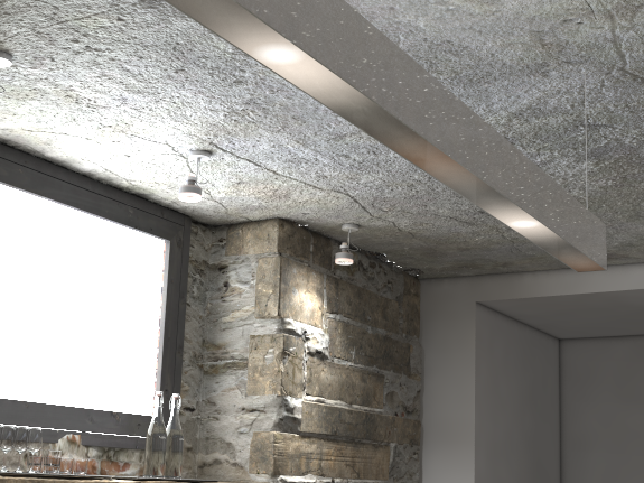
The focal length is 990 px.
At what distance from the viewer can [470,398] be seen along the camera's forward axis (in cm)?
494

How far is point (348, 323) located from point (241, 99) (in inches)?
72.8

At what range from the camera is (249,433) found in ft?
13.0

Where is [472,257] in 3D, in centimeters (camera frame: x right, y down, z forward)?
(70, 7, 468)

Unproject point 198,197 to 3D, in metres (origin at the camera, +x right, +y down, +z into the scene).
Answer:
(-0.40, -0.14, 3.24)

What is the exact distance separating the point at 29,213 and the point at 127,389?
2.59 ft

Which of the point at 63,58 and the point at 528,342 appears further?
the point at 528,342

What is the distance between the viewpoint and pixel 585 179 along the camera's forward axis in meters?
3.47

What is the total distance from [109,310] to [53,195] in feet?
1.65

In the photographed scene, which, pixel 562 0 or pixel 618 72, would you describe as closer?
pixel 562 0

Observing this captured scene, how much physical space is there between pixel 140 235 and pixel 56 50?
141cm

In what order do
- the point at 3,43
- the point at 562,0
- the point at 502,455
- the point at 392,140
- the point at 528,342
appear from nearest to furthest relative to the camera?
the point at 392,140 → the point at 562,0 → the point at 3,43 → the point at 502,455 → the point at 528,342

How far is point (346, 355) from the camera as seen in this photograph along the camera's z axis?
4.43m

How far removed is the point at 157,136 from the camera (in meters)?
3.16

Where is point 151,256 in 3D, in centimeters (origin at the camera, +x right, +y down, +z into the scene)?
(-68, 6, 393)

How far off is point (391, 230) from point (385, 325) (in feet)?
2.31

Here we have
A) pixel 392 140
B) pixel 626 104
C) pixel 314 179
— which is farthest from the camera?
pixel 314 179

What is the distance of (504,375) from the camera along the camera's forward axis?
209 inches

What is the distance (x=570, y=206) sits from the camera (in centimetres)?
221

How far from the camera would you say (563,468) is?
19.7ft

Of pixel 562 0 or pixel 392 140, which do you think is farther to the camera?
pixel 562 0

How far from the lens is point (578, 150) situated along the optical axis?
3177 millimetres

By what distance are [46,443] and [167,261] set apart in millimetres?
945
